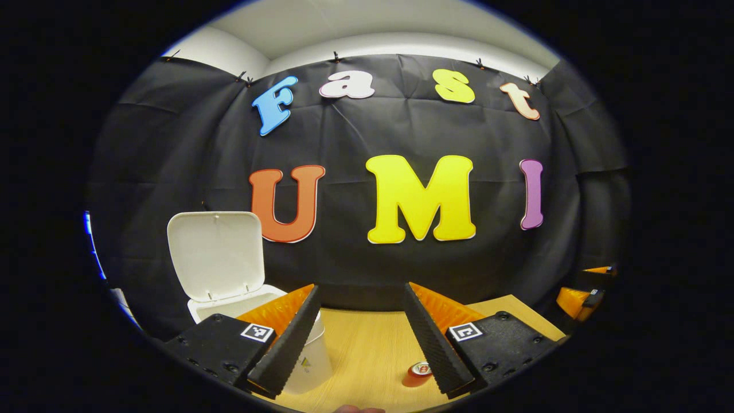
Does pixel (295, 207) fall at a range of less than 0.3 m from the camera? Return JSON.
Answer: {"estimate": false}
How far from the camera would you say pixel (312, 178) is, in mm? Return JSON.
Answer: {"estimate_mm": 583}
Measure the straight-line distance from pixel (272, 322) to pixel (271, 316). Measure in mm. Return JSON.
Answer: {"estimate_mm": 8}
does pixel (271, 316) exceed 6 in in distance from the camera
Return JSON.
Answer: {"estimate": false}
